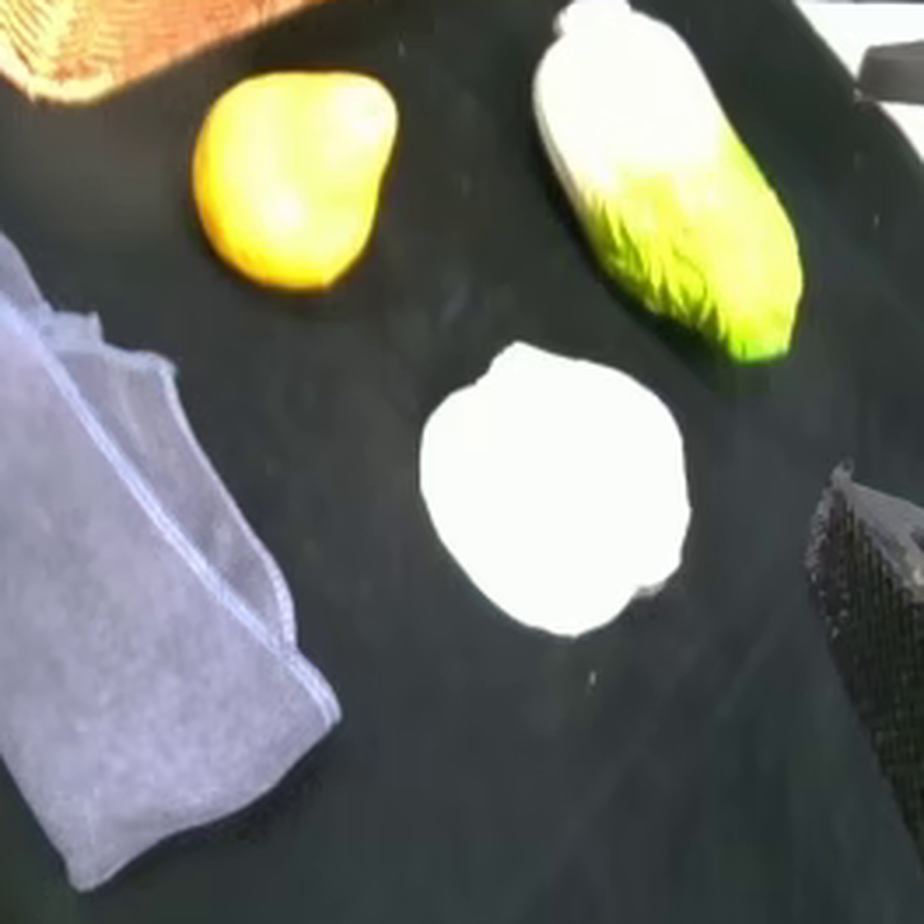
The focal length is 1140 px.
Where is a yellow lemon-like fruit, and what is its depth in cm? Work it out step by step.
Location: (295, 138)
Edge pixels: (260, 283), (312, 76)
Size in pixels = √((312 - 260)² + (283 - 76)²) = 213 px
Actual size ≈ 7.2 cm
Depth = focal length · actual size / size in pixels = 1140 · 7.2 / 213 = 38.5 cm
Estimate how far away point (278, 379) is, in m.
0.40
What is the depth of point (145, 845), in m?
0.30
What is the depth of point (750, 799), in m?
0.43
